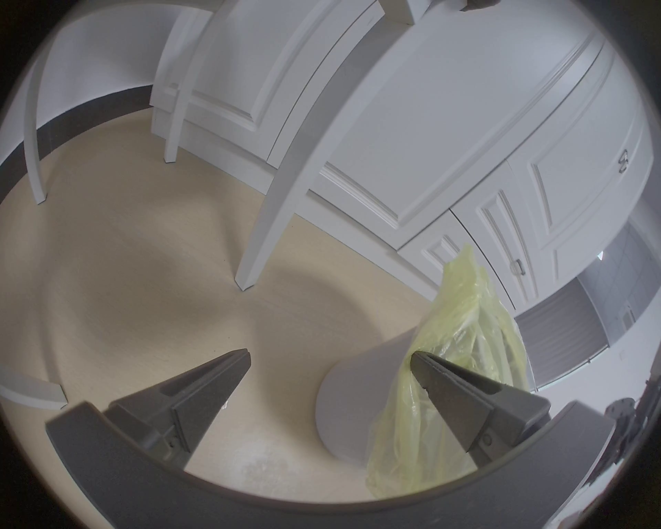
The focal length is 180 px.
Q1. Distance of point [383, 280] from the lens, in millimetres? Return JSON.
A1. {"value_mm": 527}

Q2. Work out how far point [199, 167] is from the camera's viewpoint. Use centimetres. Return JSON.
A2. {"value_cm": 34.4}

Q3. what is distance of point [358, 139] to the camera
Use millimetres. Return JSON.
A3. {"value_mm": 302}

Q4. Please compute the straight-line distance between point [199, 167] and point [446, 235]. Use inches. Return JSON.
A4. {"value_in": 25.8}

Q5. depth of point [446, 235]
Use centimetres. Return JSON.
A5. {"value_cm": 42.1}

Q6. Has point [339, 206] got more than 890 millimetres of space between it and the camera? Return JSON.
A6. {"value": false}

